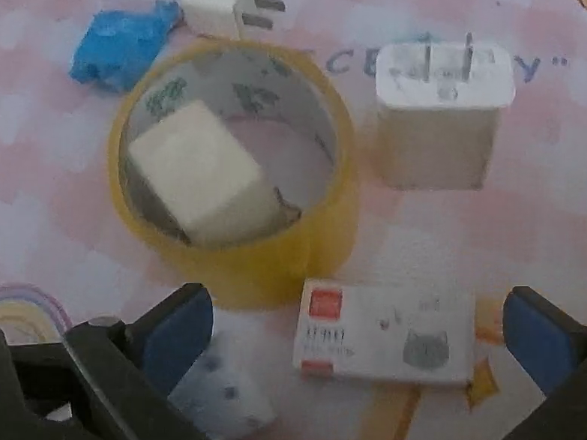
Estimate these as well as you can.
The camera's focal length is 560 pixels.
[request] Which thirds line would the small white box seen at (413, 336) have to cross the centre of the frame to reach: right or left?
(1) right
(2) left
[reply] (2) left
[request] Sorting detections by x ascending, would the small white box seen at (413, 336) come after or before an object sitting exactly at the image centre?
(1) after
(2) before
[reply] (1) after
